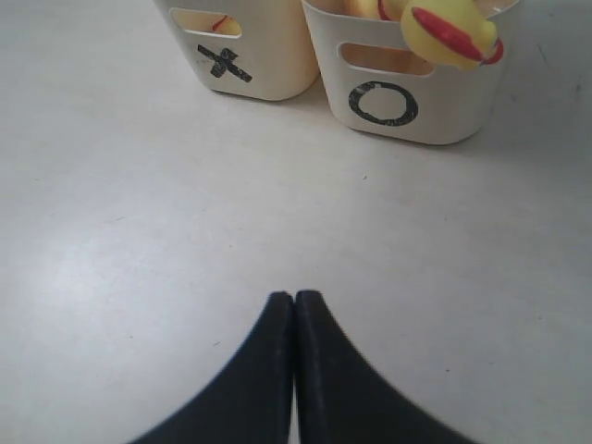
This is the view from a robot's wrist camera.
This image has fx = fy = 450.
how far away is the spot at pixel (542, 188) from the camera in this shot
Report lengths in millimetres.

About 391 mm

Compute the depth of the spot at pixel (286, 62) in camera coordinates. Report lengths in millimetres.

About 459 mm

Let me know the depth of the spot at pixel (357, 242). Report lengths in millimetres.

About 398 mm

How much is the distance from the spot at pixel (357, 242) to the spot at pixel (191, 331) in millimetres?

About 160 mm

